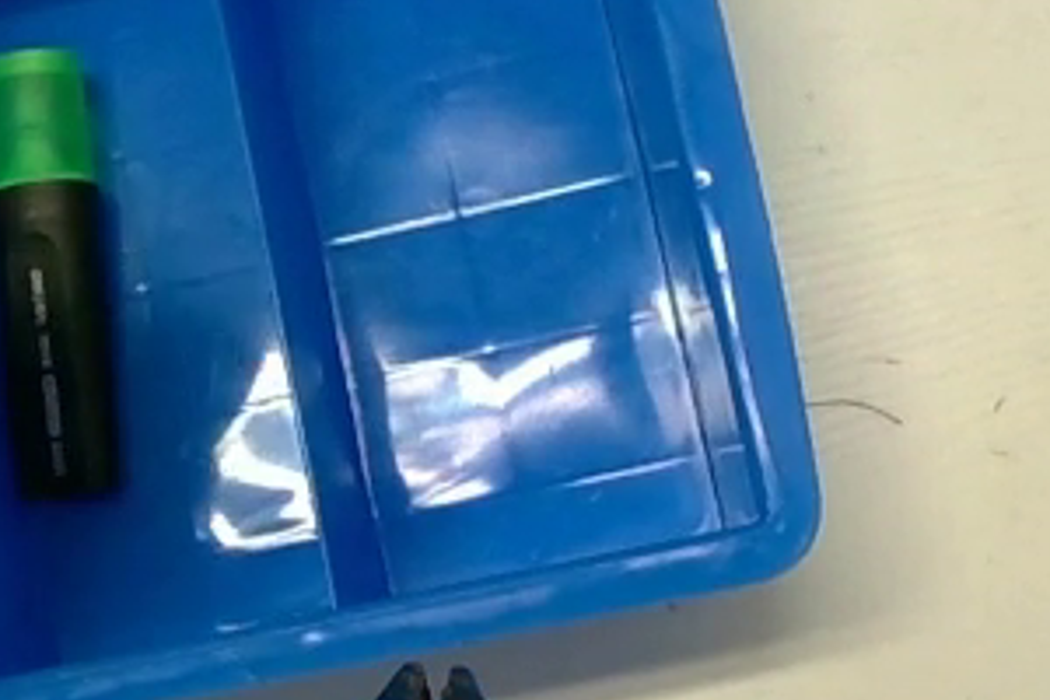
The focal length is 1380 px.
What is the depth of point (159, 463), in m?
0.329
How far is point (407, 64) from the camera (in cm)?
32.8
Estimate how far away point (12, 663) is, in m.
0.304
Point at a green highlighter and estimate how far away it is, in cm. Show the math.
Location: (36, 124)
Endpoints: (27, 50), (72, 499)
Apparent span = √((72 − 27)² + (499 − 50)²) = 451 px
Physical span ≈ 10.6 cm
Distance from the camera = focal length × physical span ÷ apparent span = 1380 × 10.6 ÷ 451 = 32.4 cm
